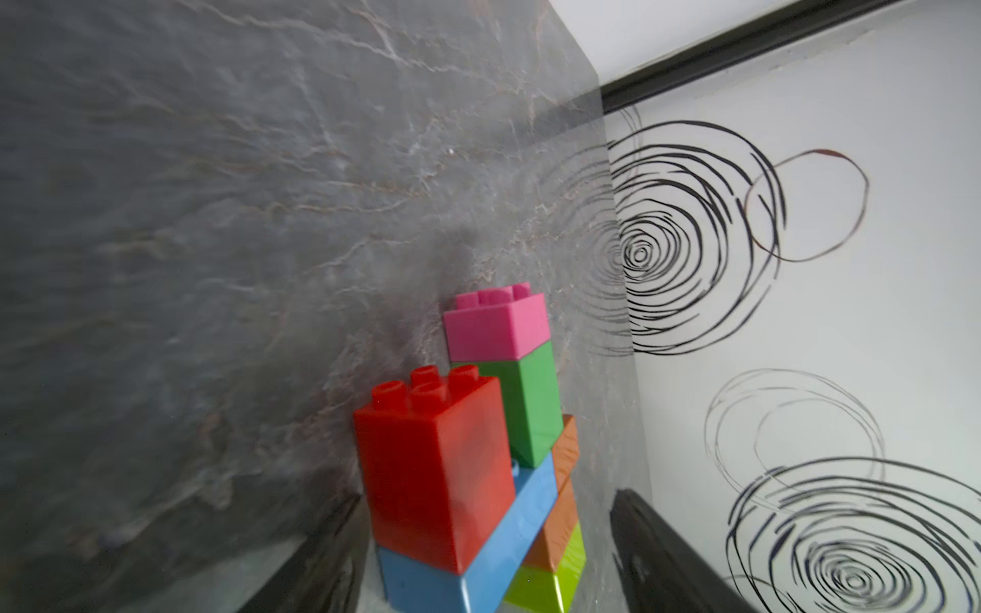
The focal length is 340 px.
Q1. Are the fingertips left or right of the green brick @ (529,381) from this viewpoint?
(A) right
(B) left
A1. B

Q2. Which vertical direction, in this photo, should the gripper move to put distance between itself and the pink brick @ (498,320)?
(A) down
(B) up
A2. A

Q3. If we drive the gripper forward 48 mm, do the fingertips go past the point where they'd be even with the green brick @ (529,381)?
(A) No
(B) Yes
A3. B

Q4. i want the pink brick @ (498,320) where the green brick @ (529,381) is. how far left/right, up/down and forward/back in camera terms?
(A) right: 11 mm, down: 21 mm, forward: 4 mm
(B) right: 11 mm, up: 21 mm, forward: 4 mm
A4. A

